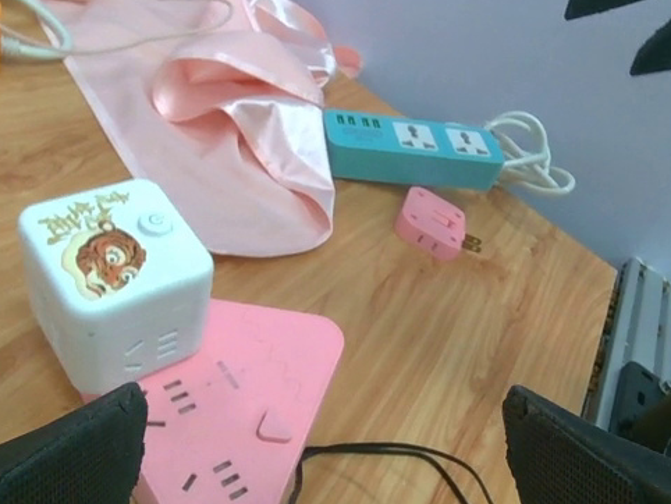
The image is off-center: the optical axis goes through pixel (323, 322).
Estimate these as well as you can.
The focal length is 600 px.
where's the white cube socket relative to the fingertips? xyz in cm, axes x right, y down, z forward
(-7.1, -3.9, 6.2)

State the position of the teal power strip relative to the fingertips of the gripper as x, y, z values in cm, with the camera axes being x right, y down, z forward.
(5.3, -15.6, 33.1)

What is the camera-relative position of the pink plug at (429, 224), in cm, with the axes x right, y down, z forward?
(8.3, -7.7, 47.5)

